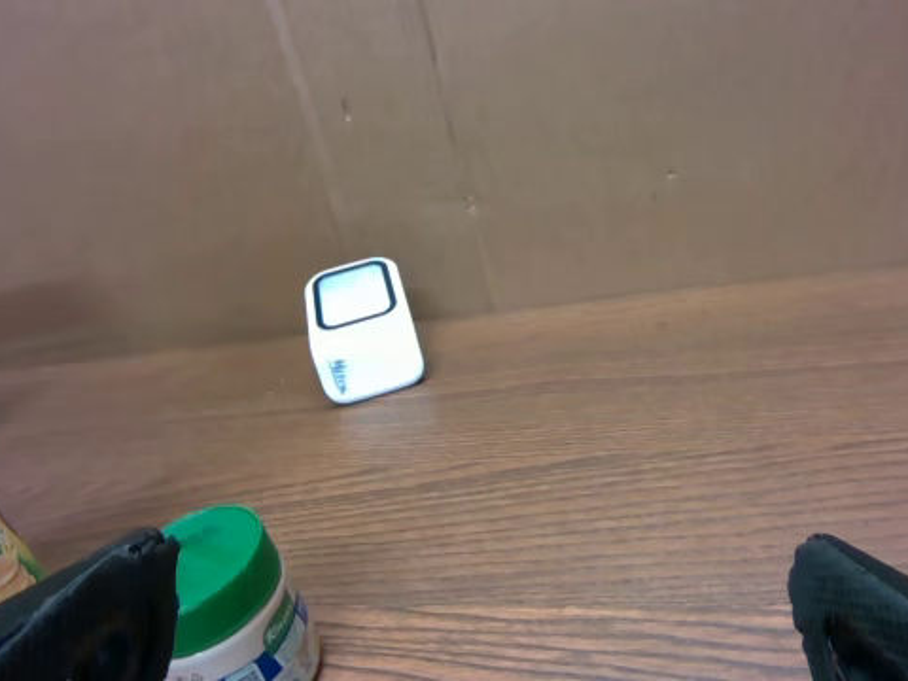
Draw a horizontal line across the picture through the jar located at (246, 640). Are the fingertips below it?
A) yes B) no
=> B
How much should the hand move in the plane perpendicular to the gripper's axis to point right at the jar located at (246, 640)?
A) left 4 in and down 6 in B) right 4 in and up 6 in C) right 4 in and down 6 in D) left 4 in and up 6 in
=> A
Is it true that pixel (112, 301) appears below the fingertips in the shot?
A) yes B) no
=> B
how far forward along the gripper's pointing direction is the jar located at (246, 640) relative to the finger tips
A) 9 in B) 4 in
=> B
